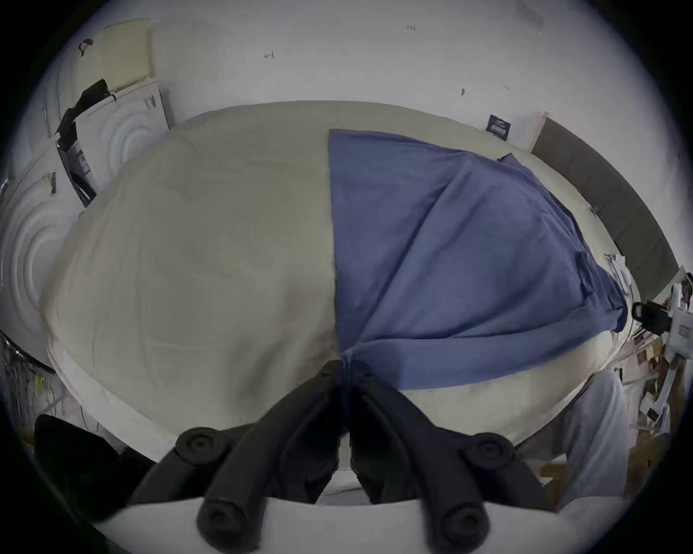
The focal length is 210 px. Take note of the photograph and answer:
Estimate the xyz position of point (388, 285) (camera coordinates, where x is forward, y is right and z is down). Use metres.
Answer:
(0.178, 0.037, 0.006)

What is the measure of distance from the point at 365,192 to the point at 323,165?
9.1 cm

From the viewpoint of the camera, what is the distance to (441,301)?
176 millimetres

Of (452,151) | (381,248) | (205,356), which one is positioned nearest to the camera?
(205,356)

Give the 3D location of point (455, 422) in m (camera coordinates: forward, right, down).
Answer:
(0.136, 0.096, 0.128)

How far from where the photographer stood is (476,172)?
28.9 cm

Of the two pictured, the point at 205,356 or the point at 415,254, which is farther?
the point at 415,254

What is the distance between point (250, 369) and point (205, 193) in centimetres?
24.8

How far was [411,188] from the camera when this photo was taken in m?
0.25

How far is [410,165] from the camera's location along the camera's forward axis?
0.29 m

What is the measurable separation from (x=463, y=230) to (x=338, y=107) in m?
0.70

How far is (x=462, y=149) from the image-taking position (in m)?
0.42

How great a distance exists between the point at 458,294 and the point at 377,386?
14.0 centimetres

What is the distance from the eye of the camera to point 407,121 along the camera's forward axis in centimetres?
52.4

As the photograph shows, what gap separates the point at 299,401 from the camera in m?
0.07

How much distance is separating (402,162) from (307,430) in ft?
1.15

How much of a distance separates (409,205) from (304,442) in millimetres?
242

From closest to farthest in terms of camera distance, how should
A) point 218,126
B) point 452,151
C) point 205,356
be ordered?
point 205,356
point 452,151
point 218,126

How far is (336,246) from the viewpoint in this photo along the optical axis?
19.3cm

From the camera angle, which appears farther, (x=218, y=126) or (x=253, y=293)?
(x=218, y=126)

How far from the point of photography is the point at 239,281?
0.17m

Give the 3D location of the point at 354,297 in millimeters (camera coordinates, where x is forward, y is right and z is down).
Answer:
(171, 6, 16)

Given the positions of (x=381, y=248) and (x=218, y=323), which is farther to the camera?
(x=381, y=248)
